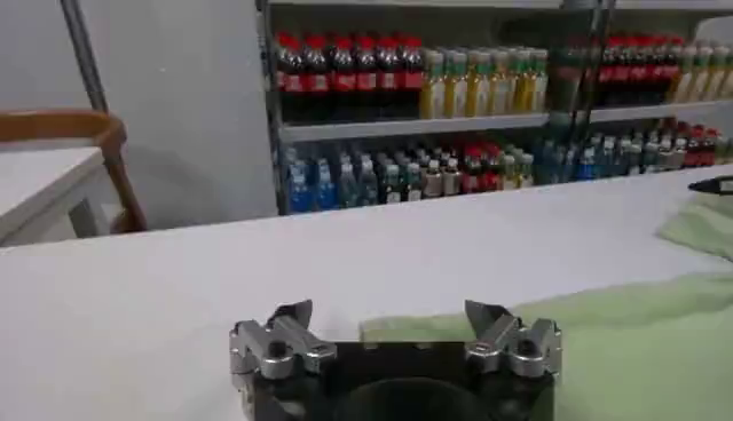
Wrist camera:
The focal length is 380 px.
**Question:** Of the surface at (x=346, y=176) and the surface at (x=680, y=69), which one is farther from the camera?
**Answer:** the surface at (x=680, y=69)

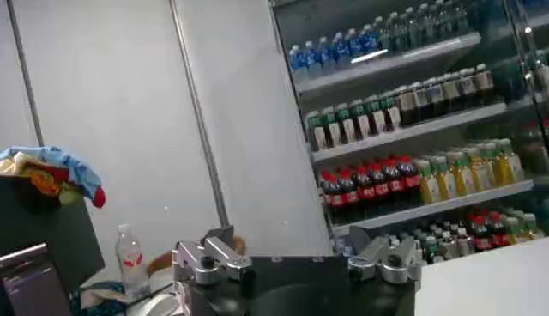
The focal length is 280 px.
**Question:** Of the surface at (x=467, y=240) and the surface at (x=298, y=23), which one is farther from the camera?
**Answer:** the surface at (x=298, y=23)

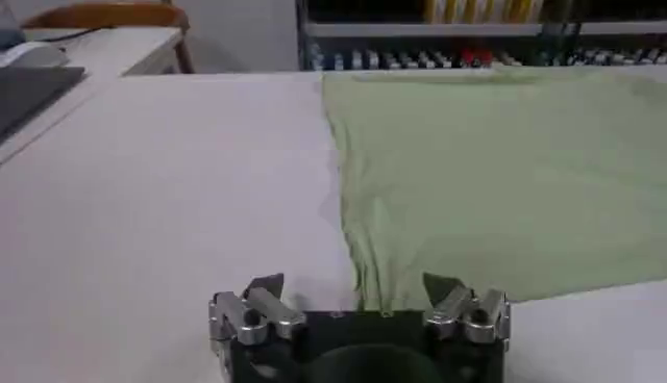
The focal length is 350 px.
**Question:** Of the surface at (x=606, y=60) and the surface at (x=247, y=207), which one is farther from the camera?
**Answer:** the surface at (x=606, y=60)

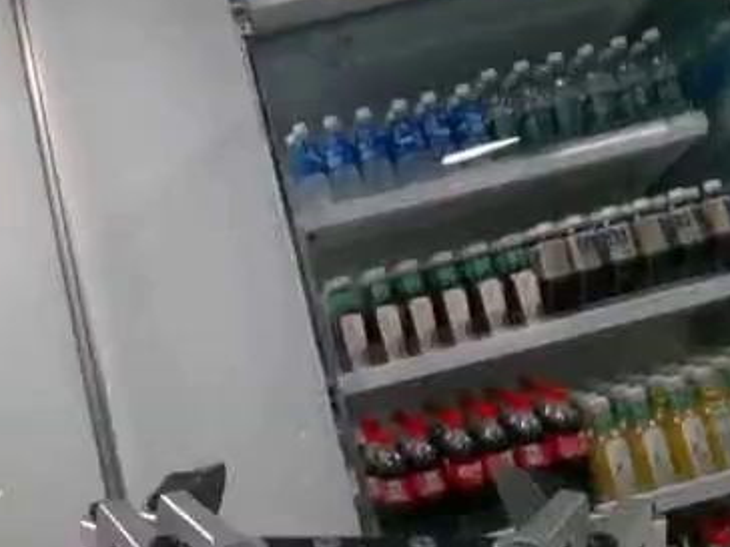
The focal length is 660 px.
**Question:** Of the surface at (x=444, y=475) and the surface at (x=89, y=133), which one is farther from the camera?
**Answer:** the surface at (x=89, y=133)

